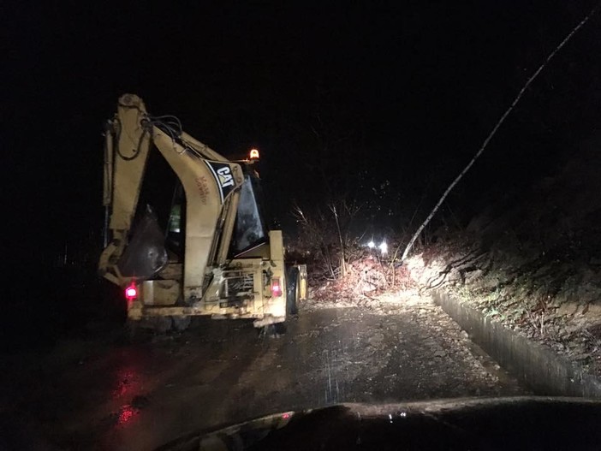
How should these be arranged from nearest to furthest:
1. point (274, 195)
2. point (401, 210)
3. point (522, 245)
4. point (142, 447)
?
1. point (142, 447)
2. point (522, 245)
3. point (401, 210)
4. point (274, 195)

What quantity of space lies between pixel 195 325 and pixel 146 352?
178 centimetres

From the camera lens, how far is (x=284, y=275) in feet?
30.9

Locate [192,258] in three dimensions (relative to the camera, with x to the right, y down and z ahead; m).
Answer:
(-1.71, 0.51, 8.38)

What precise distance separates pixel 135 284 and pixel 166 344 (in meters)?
1.25

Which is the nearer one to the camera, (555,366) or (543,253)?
(555,366)

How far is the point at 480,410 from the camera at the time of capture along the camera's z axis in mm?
3213

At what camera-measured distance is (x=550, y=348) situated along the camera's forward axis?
6.28 m

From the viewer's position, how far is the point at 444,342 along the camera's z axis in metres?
8.66

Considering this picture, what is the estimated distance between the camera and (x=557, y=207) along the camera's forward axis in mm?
11320

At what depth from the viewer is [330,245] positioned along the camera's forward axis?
16.2m

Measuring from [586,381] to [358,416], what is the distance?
347 centimetres

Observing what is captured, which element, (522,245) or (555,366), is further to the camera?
(522,245)

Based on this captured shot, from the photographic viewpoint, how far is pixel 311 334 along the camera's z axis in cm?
959

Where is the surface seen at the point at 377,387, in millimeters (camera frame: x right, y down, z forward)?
(983, 2052, 6746)

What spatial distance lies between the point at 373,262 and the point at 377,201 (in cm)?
564

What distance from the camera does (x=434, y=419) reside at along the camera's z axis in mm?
3059

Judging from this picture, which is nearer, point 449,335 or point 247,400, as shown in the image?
point 247,400

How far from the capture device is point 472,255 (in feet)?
42.5

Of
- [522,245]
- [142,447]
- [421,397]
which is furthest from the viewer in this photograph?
[522,245]

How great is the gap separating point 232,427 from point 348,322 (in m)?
7.14

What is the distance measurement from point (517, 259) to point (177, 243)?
6.46 metres

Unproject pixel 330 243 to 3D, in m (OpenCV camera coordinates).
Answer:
(0.90, 0.55, 16.19)
